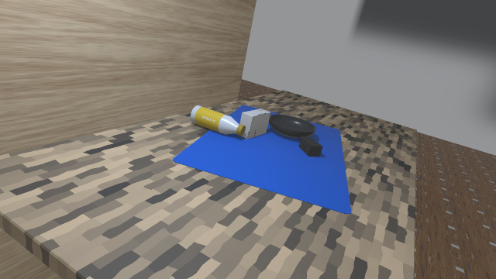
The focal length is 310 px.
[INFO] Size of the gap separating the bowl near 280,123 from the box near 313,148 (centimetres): 2.6 cm
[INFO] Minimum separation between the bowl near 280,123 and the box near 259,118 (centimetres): 1.0 cm
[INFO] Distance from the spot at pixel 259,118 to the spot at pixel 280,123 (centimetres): 16.8 cm
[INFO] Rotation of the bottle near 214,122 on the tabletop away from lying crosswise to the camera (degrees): 26°
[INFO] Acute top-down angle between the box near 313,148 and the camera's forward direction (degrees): 20°
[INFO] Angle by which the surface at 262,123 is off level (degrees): 90°
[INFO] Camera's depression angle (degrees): 21°
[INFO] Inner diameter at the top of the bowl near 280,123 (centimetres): 14.9 cm
